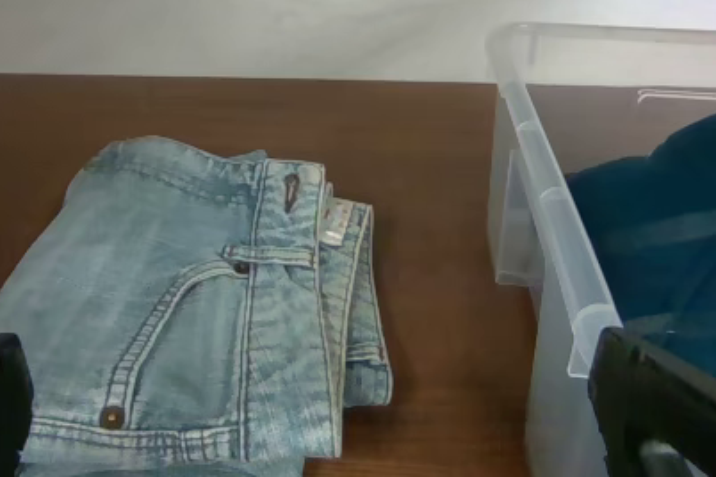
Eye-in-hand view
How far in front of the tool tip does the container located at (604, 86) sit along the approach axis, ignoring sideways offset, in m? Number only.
0.273

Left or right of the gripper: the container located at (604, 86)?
right

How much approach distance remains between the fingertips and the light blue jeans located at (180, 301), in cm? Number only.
16.4

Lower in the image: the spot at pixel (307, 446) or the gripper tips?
the spot at pixel (307, 446)

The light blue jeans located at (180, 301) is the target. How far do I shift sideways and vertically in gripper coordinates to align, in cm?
left by 6.9, down by 12.5

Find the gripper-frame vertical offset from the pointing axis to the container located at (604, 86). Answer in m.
down by 0.045

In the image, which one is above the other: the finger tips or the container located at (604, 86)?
the container located at (604, 86)

